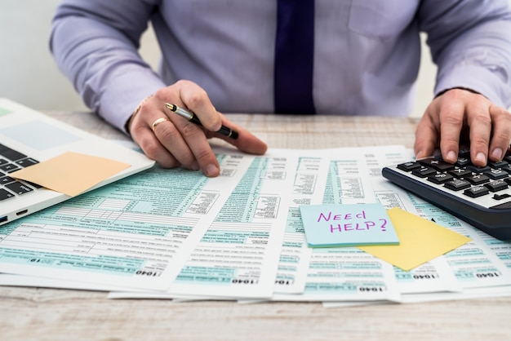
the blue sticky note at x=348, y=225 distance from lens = 61.3cm
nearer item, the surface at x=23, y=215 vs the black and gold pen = the surface at x=23, y=215
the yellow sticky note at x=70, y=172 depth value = 68.7cm
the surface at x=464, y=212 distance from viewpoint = 62.2cm
